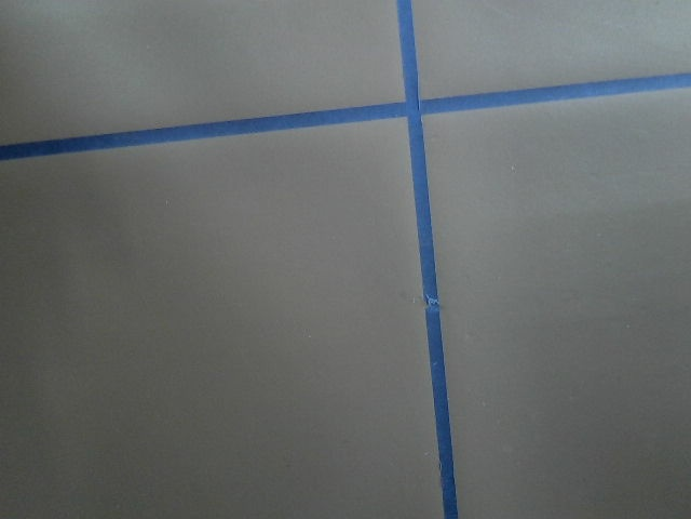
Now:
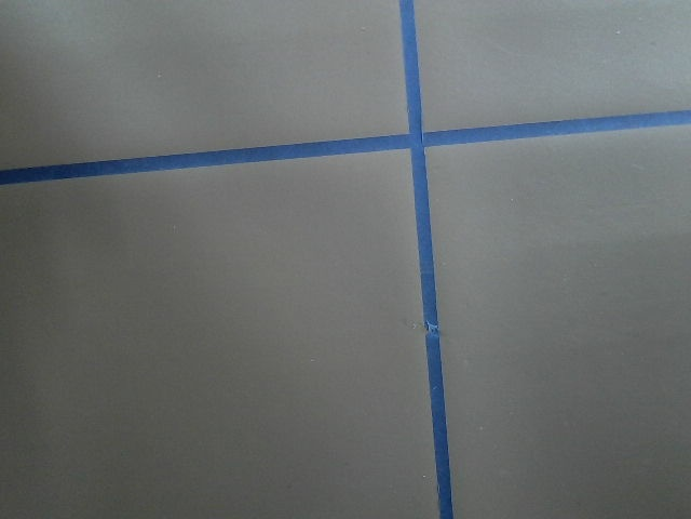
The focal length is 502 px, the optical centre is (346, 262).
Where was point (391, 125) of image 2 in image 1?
[387, 93]
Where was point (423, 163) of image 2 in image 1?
[420, 132]
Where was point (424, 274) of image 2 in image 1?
[423, 246]
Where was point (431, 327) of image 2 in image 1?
[431, 300]
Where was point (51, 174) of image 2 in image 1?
[41, 150]
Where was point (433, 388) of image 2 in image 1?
[433, 363]
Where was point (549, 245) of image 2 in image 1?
[551, 215]
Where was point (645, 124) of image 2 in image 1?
[649, 88]
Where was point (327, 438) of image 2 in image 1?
[326, 415]
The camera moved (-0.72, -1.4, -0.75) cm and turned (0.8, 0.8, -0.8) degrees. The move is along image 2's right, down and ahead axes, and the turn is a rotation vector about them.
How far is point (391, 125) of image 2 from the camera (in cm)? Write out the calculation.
Match in image 1: (387, 93)
Lens distortion: small
Without the rotation = (387, 93) rotated by (-0.8, -0.8, 0.8) degrees = (382, 101)
Parallax in y = 101 - 125 = -24 px
Pixels from centre = 101 - 262 = -161 px
Depth = (focal length * move down - pixels from centre * move ahead) / parallax = (502 * (-1.4) - (-161) * (-0.75)) / (-24) = (-702.8 - 120.75) / (-24) = -823.55 / (-24) = 34.3 cm
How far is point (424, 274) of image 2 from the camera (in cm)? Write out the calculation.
Match in image 1: (423, 246)
Lens distortion: small
Without the rotation = (423, 246) rotated by (-0.8, -0.8, 0.8) degrees = (416, 254)
Parallax in y = 254 - 274 = -20 px
Pixels from centre = 254 - 262 = -8 px
Depth = (focal length * move down - pixels from centre * move ahead) / parallax = (502 * (-1.4) - (-8) * (-0.75)) / (-20) = (-702.8 - 6) / (-20) = -708.8 / (-20) = 35.4 cm
